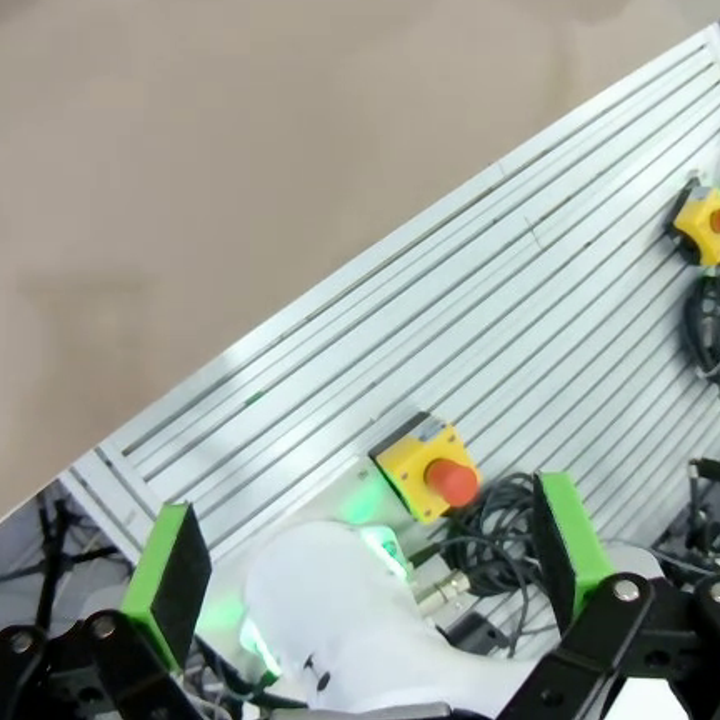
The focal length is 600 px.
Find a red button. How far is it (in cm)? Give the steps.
Position in the image: (450, 479)
Opposite edges: (432, 461), (473, 498)
Apparent span = sqrt((473 - 432)^2 + (498 - 461)^2) = 55 px
Actual span ≈ 5.1 cm
Distance = focal length * actual span / apparent span = 600 * 5.1 / 55 = 55.6 cm
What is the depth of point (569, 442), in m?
0.695
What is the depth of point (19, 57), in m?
0.315
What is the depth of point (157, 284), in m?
0.369
